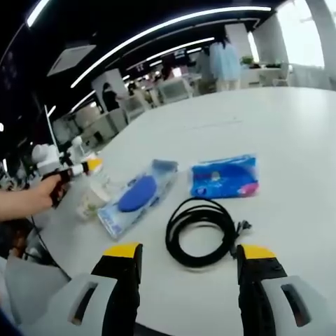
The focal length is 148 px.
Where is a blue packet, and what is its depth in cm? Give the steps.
Pixel: (224, 175)
Opposite edges: (191, 179), (257, 175)
Size in pixels = sqrt((257 - 191)^2 + (179 - 175)^2) = 66 px
True size ≈ 12.8 cm
Depth = focal length * true size / size in pixels = 148 * 12.8 / 66 = 28.7 cm
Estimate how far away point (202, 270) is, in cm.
17.0
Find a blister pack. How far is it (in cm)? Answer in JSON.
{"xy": [135, 196], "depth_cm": 31.7}
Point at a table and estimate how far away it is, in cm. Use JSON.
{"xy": [306, 140], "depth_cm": 29.2}
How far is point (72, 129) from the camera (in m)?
3.863
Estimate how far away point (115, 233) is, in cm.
24.8
